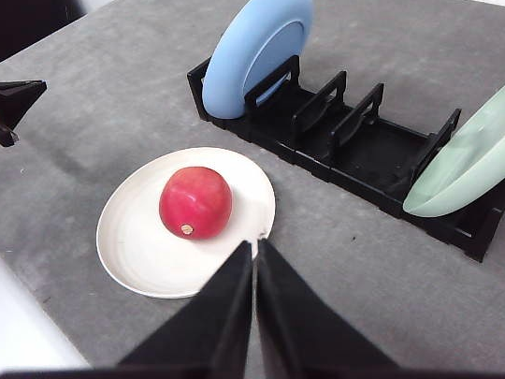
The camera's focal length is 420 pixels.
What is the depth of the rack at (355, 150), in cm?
49.9
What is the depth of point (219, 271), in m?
0.107
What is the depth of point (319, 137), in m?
0.543
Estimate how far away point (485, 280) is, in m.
0.396
